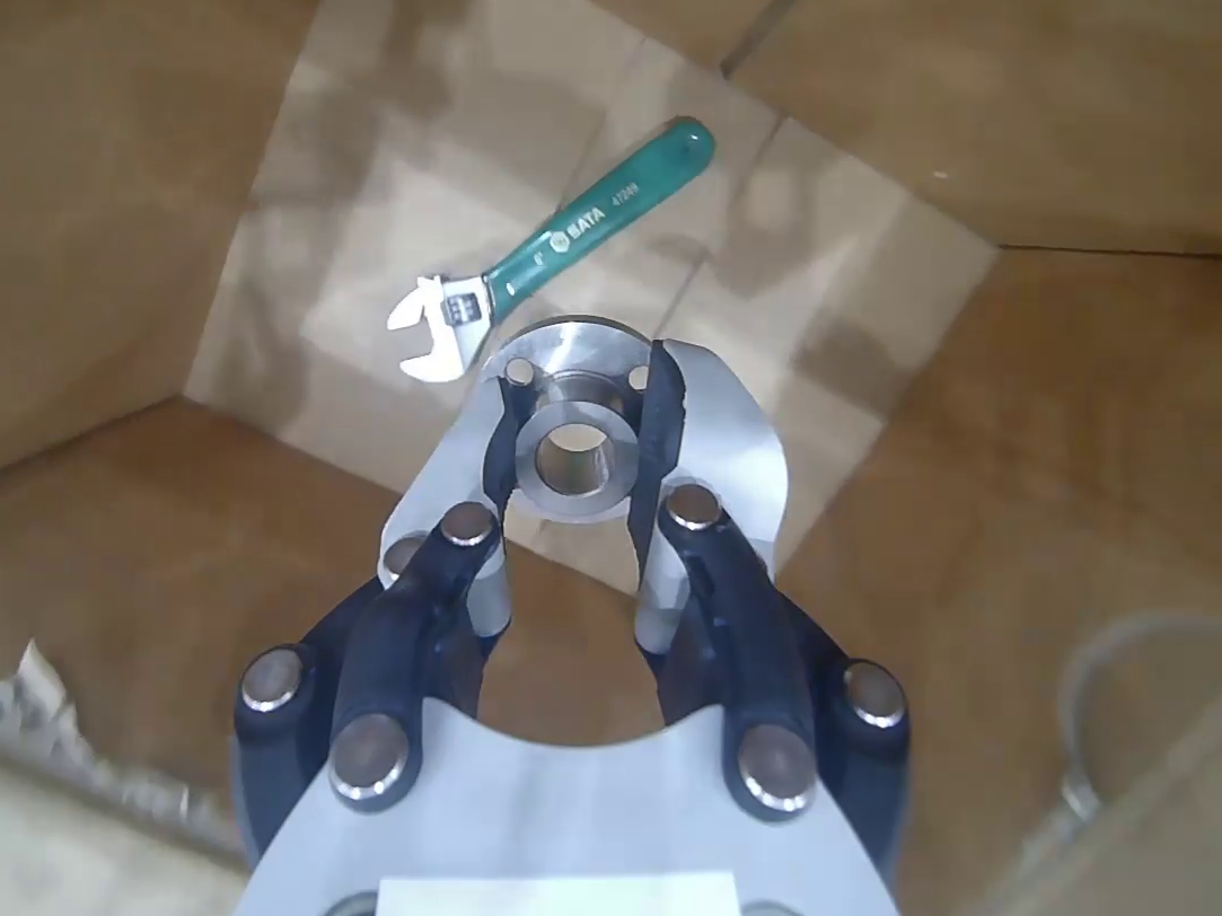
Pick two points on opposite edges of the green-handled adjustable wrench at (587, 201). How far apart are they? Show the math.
True span ≈ 13.7 cm
Opposite edges: (431, 335), (686, 117)
Span in the image = √((686 - 431)² + (335 - 117)²) = 335 px
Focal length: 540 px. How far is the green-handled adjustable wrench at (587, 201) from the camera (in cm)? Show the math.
Depth = focal length · true span / span in the image = 540 · 13.7 / 335 = 22.1 cm
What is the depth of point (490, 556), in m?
0.087
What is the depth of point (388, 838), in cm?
5.2
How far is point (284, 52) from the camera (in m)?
0.201
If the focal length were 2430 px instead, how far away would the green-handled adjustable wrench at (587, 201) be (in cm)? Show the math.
Depth = focal length · true span / span in the image = 2430 · 13.7 / 335 = 99.4 cm
